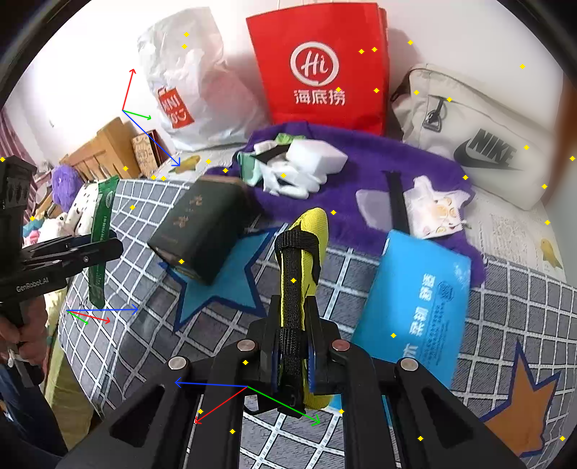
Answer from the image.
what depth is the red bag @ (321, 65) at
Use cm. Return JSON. {"value_cm": 27.6}
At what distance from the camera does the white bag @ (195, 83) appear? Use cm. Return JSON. {"value_cm": 28.9}
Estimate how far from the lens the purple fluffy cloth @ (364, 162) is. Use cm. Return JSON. {"value_cm": 33.2}
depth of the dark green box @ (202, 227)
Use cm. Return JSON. {"value_cm": 21.8}
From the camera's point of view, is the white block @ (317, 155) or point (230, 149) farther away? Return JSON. {"value": "point (230, 149)"}
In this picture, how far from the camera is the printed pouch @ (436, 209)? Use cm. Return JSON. {"value_cm": 23.2}
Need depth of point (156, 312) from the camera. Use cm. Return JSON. {"value_cm": 22.9}
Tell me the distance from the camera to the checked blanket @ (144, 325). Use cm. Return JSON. {"value_cm": 21.9}
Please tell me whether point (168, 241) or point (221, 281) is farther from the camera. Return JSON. {"value": "point (221, 281)"}
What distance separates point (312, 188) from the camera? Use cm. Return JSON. {"value_cm": 29.4}
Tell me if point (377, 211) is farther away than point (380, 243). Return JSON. {"value": true}
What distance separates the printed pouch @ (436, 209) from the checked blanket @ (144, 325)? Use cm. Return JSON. {"value_cm": 39.2}
